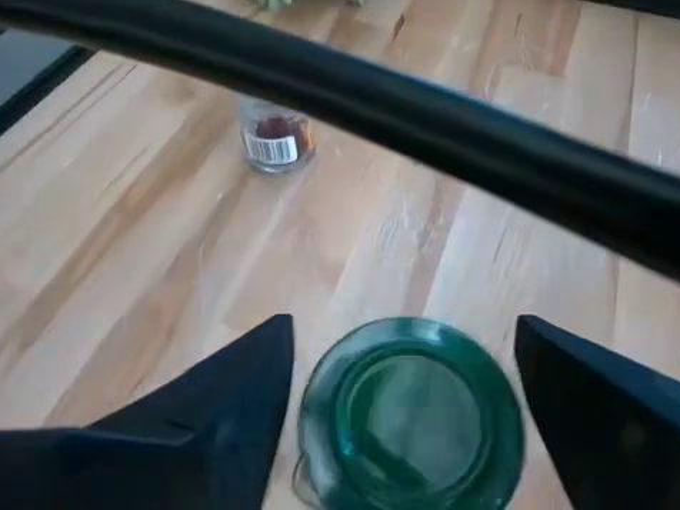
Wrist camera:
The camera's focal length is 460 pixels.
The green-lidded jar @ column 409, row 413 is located 2.4 cm from the end effector's fingertips.
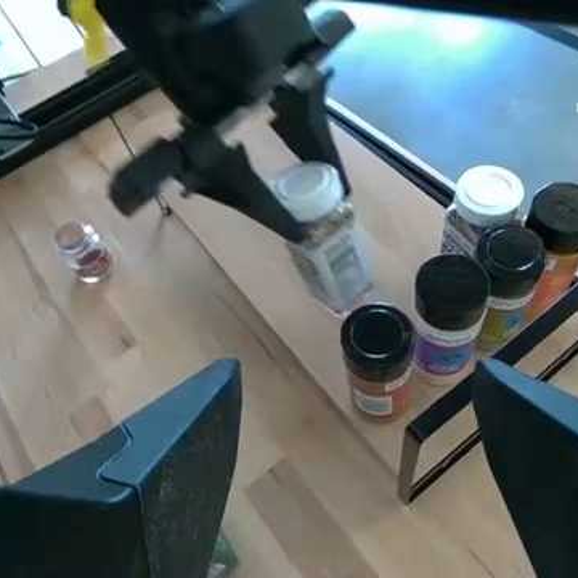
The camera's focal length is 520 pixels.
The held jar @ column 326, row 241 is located 22.4 cm from the end effector's fingertips.
